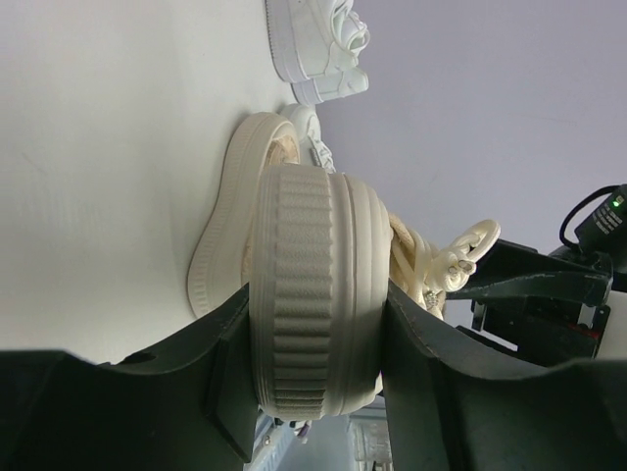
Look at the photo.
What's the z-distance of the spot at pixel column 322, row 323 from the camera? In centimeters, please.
The camera is 10.7 cm from the spot at pixel column 322, row 323.
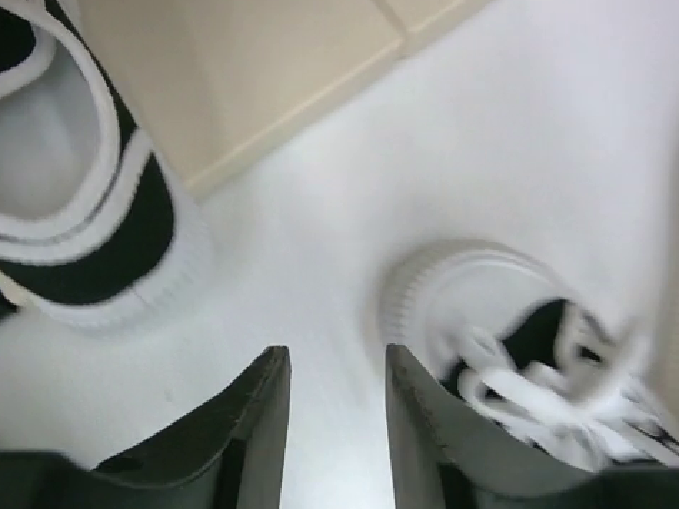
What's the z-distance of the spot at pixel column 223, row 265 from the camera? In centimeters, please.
The camera is 28.1 cm from the spot at pixel column 223, row 265.
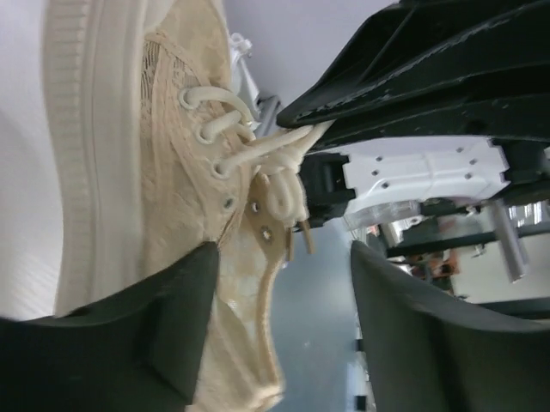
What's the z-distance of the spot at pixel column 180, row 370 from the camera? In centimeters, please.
The camera is 10.1 cm from the spot at pixel column 180, row 370.
